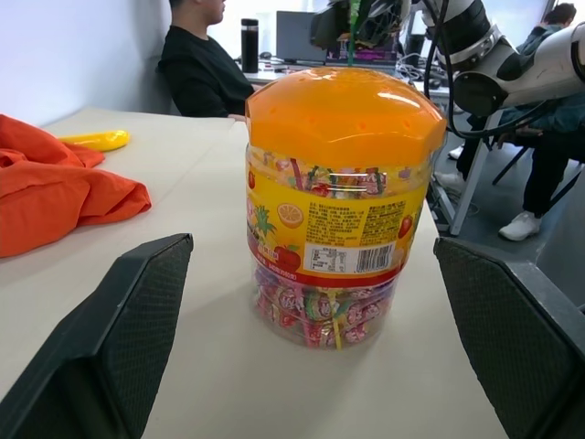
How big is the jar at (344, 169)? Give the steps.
Physical size ≈ 19.8 cm
Edges: (341, 347), (347, 68)
Apparent size = sqrt((347 - 341)^2 + (347 - 68)^2) = 279 px
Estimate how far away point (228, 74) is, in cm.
120.3
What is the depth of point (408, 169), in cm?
20.2
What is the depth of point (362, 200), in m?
0.205
